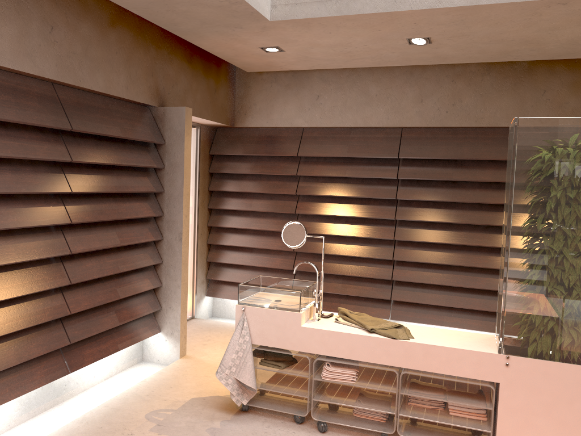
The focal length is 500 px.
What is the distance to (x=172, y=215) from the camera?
399 cm

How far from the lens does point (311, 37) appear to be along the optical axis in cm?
366

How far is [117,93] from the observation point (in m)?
3.52

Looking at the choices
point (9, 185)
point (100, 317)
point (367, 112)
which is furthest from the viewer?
point (367, 112)

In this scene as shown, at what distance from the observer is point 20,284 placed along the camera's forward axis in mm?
2799

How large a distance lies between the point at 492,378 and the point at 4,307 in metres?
2.64

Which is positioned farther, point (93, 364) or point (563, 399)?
point (93, 364)

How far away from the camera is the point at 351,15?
10.3 ft

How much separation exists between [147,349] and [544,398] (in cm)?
294

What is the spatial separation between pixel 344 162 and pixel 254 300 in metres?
2.23

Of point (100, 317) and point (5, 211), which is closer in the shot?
point (5, 211)

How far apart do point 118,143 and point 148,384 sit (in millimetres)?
1706

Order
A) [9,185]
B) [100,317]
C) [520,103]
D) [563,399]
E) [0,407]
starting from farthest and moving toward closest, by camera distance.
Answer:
[520,103], [100,317], [0,407], [9,185], [563,399]

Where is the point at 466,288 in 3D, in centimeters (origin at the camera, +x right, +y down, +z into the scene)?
(160, 64, 457)

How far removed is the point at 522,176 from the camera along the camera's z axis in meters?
2.50

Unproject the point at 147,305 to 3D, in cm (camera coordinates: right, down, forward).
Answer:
(-112, 68, 393)

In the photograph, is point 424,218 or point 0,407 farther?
point 424,218

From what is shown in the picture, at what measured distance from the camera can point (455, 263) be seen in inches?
178

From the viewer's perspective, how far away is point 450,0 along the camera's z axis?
2931 millimetres

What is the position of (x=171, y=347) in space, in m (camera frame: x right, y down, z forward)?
(-0.96, 1.04, 4.06)

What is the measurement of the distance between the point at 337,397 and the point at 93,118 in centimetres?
234

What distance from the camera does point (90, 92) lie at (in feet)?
11.1

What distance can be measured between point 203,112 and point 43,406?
2.73 metres
